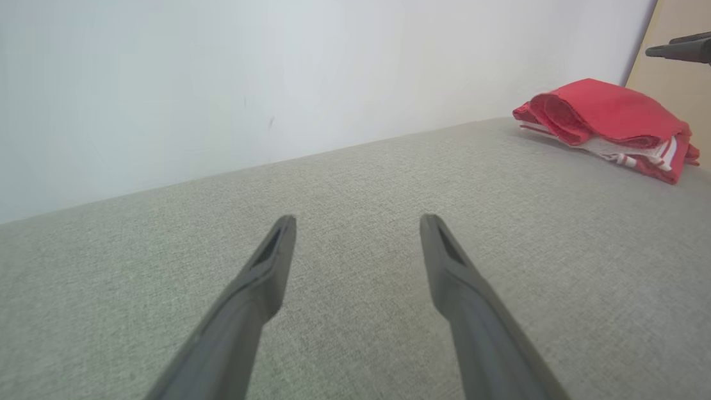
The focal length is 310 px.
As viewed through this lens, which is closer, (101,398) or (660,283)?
(101,398)

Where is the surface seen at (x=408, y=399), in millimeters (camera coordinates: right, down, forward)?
(22, 80, 119)

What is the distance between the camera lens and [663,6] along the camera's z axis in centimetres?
93.9

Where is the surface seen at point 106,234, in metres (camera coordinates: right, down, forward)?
(-0.171, 0.024, 0.206)

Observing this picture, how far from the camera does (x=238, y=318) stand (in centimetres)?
6.7

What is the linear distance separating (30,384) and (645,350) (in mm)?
279

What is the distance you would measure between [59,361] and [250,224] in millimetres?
121

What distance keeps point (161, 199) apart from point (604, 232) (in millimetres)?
349

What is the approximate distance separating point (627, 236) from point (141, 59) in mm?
526

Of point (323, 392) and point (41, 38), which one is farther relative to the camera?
point (41, 38)

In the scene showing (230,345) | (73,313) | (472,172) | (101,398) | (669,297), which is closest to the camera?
(230,345)

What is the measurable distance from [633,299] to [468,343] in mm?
170

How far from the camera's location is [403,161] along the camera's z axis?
33.5 centimetres

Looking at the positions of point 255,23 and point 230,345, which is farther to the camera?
point 255,23

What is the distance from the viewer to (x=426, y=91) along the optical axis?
63.3 centimetres

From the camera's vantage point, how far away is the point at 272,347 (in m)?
0.135

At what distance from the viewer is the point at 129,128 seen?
393 millimetres

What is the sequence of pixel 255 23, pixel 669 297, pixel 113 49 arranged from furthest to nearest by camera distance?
pixel 255 23, pixel 113 49, pixel 669 297

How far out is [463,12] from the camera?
606mm

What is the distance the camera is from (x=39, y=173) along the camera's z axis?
358mm

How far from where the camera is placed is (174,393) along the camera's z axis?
0.051 m

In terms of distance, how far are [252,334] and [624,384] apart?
0.164 m

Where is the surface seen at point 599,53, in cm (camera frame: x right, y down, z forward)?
(71.7, -43.2, 90.7)
